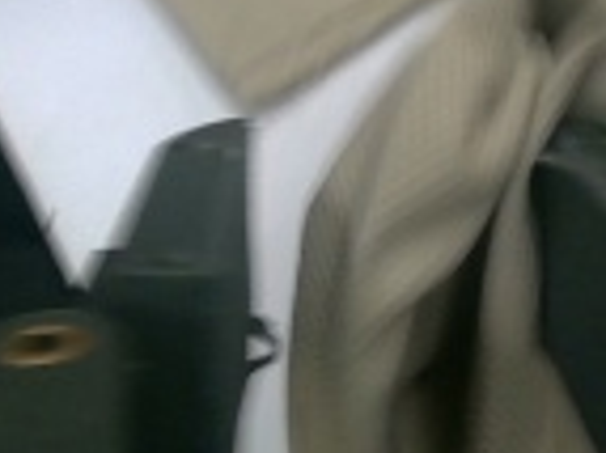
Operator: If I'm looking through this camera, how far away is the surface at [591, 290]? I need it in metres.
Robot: 0.08 m
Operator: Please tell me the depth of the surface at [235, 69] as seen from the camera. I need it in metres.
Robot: 0.20 m
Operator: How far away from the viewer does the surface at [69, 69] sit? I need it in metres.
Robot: 0.22 m
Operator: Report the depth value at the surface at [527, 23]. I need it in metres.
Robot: 0.11 m
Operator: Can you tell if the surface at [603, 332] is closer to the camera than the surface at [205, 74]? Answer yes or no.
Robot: Yes
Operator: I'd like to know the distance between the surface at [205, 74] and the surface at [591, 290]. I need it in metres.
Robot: 0.14 m
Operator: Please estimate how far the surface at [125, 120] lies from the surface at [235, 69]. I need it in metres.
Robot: 0.03 m
